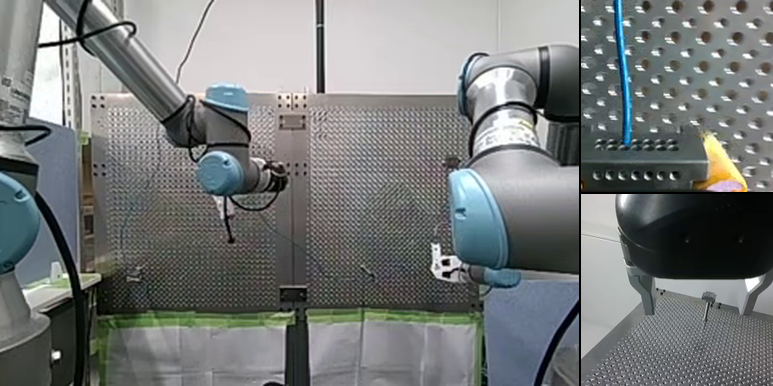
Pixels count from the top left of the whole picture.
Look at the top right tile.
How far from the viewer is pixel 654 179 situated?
0.110 metres

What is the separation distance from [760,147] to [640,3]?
13.3cm

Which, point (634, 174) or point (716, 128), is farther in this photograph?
point (716, 128)

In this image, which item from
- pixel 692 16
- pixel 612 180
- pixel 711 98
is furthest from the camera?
pixel 711 98

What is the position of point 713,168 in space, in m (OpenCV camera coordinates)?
(0.011, 0.022, 0.119)

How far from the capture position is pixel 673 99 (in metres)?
0.278

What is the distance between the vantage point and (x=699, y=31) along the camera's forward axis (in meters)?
0.257

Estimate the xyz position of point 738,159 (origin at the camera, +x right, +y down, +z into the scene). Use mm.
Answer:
(45, 47, 295)

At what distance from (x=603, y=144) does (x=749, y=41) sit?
0.166 meters

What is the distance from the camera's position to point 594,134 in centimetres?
12.0

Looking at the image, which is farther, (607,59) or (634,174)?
(607,59)

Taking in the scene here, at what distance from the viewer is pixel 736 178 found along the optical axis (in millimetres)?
118

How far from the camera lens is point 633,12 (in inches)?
10.04

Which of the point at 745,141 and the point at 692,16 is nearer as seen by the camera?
the point at 692,16

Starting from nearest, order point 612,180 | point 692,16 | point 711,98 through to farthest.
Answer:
point 612,180 → point 692,16 → point 711,98

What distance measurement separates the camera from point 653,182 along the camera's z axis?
0.361ft

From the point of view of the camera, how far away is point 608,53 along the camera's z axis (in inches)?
10.48

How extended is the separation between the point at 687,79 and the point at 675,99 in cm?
1.7

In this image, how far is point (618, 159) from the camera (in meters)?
0.109

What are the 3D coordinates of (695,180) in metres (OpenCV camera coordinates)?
(0.005, 0.024, 0.113)

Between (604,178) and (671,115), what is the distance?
176 mm

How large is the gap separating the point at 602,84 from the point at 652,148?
169mm
